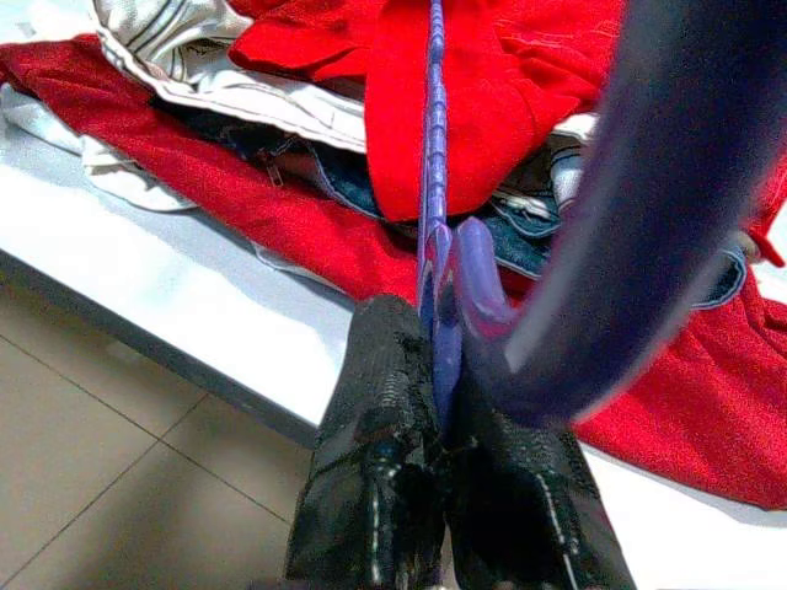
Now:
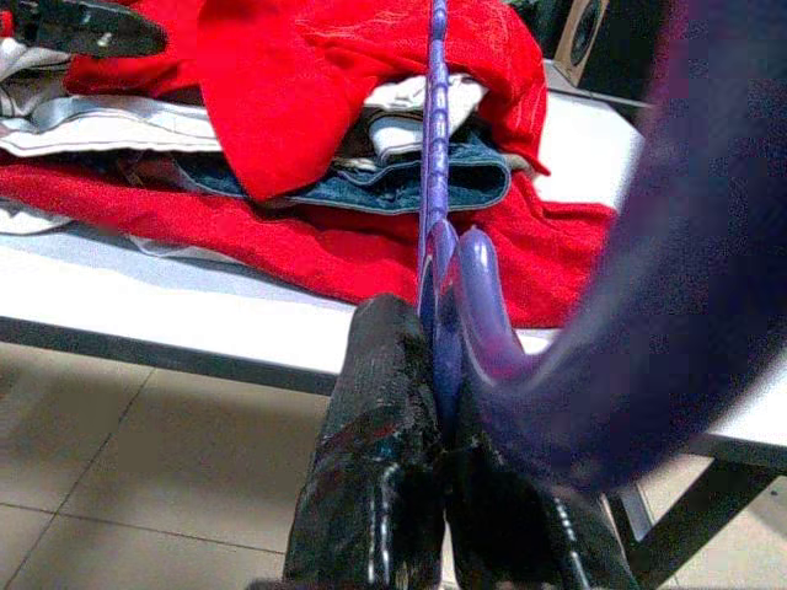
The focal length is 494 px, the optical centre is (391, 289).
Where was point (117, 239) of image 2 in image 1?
[238, 237]
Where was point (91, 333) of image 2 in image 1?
[175, 342]
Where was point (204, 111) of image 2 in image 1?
[363, 106]
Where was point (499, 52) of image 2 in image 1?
hidden
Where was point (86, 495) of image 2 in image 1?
[188, 433]
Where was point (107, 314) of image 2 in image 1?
[198, 323]
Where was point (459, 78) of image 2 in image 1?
hidden
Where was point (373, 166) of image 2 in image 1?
[546, 212]
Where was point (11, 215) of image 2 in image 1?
[147, 188]
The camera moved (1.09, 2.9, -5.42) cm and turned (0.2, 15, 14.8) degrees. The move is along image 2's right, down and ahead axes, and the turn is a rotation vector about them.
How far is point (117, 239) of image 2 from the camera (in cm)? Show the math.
In image 1: (238, 237)
Lens distortion: small
Without the rotation = (238, 237) rotated by (-0.2, -15, -14.8) degrees = (72, 296)
Disparity in y = 296 − 239 = 57 px
Pixels from centre = 296 − 289 = 7 px
Depth = (focal length × move down − pixels from centre × move ahead) ÷ disparity = (494 × 2.9 − 7 × (-5.42)) ÷ 57 = (1432.6 − (-37.94)) ÷ 57 = 1470.54 ÷ 57 = 25.8 cm
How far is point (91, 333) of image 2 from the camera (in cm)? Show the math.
In image 1: (175, 342)
Lens distortion: small
Without the rotation = (175, 342) rotated by (-0.2, -15, -14.8) degrees = (24, 434)
Disparity in y = 434 − 333 = 101 px
Pixels from centre = 434 − 289 = 145 px
Depth = (focal length × move down − pixels from centre × move ahead) ÷ disparity = (494 × 2.9 − 145 × (-5.42)) ÷ 101 = (1432.6 − (-785.9)) ÷ 101 = 2218.5 ÷ 101 = 22.0 cm
